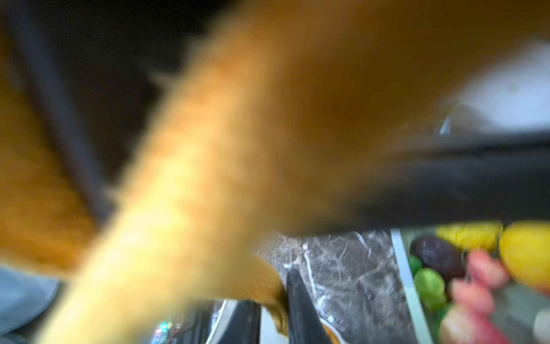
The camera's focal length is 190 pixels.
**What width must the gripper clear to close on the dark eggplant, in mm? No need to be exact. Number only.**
42

